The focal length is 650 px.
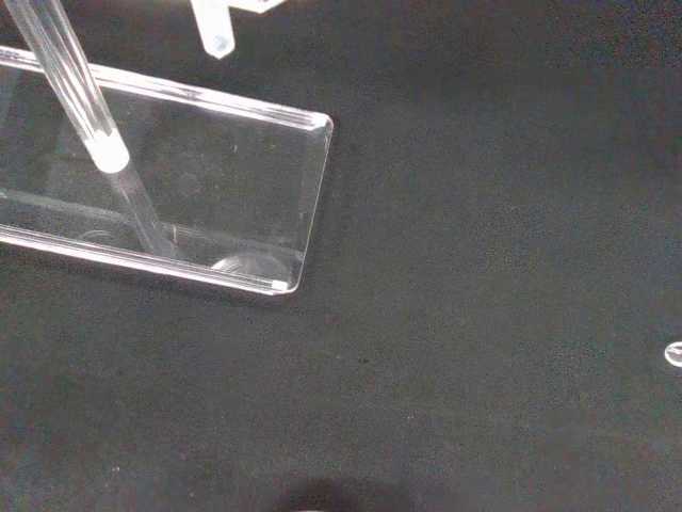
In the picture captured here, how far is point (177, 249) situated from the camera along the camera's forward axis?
0.304m

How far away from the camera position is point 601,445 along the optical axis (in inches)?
11.52

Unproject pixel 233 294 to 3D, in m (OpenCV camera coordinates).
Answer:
(-0.051, 0.017, 0.300)

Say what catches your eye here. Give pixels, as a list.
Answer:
- clear stand (213,203)

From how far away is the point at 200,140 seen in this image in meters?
0.324

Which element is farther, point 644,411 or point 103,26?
point 103,26

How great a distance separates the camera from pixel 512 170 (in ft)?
1.102

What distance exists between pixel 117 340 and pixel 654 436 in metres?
0.244

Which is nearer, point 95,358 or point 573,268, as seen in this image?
point 95,358

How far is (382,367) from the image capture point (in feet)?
0.969

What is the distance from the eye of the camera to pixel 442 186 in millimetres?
329

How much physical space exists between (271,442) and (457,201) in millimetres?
147

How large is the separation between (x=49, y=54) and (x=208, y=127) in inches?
4.03

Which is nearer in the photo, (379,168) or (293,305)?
(293,305)

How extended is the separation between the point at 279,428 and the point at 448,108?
18.5 centimetres

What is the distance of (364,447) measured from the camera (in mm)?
283

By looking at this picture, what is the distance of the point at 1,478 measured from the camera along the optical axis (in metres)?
0.266

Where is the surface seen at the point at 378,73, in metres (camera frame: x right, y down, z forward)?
(0.019, -0.099, 0.349)
